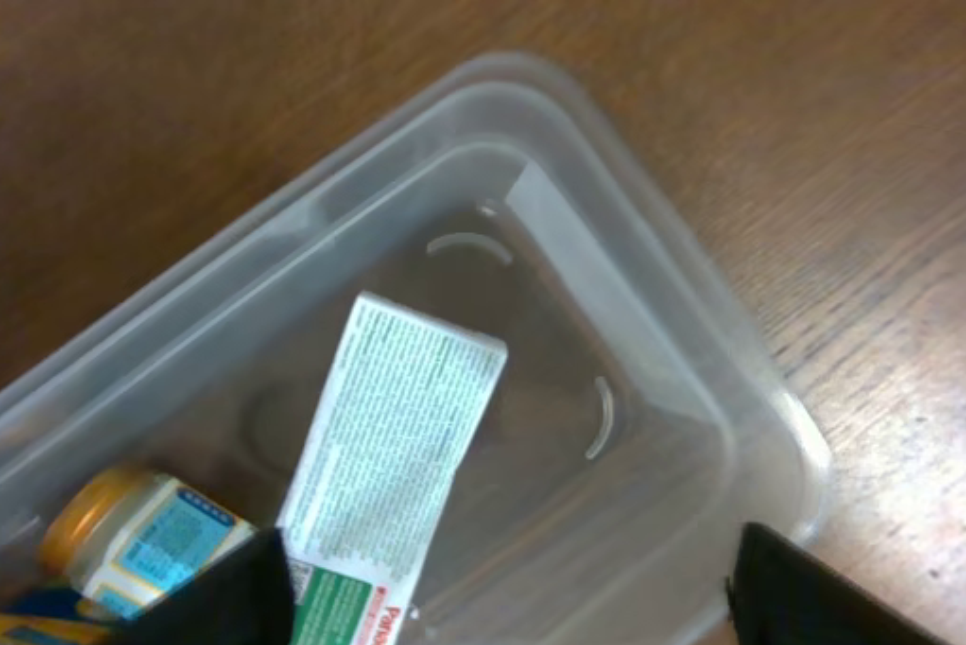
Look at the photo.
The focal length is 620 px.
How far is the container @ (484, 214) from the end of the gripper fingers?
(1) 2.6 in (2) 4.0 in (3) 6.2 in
(3) 6.2 in

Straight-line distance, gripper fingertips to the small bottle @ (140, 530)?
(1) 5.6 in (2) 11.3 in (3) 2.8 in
(1) 5.6 in

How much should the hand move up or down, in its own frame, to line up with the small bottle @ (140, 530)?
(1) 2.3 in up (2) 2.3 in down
(2) 2.3 in down

